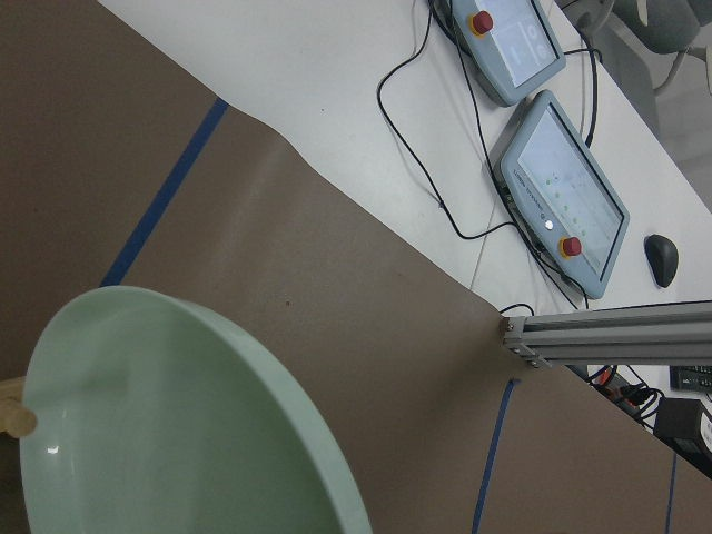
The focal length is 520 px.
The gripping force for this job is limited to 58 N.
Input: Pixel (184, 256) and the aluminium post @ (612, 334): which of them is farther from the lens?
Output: the aluminium post @ (612, 334)
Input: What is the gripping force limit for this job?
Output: 58 N
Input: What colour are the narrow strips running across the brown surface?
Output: Blue
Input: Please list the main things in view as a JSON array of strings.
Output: ["pale green bowl", "two handheld control panels with red buttons", "black computer mouse", "metal post", "black cables", "blue strips", "brown surface", "white table"]
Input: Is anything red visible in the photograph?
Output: Yes, the round buttons on the two control panels are red.
